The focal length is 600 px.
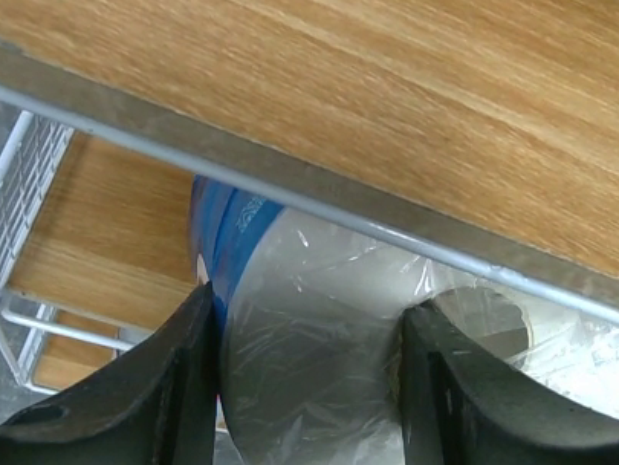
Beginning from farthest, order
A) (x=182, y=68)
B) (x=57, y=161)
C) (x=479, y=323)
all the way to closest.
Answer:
(x=57, y=161), (x=479, y=323), (x=182, y=68)

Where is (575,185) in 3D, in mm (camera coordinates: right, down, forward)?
(41, -7, 92)

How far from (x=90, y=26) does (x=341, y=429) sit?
0.312 ft

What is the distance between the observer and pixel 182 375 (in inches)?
3.78

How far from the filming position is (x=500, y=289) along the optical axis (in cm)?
12.9

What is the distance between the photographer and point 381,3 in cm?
8.9

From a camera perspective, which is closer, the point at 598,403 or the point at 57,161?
the point at 598,403

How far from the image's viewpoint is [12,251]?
0.703 feet

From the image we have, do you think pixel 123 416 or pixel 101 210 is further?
pixel 101 210

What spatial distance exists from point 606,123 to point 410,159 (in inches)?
1.64

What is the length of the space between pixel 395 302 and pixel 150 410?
0.060m

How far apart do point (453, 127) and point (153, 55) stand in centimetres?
4.2

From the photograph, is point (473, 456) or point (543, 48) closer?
point (473, 456)

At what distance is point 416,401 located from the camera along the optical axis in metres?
0.117

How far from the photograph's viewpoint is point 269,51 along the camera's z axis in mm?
78

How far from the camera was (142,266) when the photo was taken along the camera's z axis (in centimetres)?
23.0

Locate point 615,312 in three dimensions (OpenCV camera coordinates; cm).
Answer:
(5.1, 1.3, 9.8)

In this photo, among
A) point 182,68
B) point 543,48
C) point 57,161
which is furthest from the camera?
point 57,161

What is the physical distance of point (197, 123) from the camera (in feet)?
0.235

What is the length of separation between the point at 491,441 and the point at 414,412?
0.177ft

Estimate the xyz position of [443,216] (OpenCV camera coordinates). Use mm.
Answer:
(18, -2, 81)

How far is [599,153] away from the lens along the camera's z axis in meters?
0.096

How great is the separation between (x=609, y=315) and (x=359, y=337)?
4.8 cm
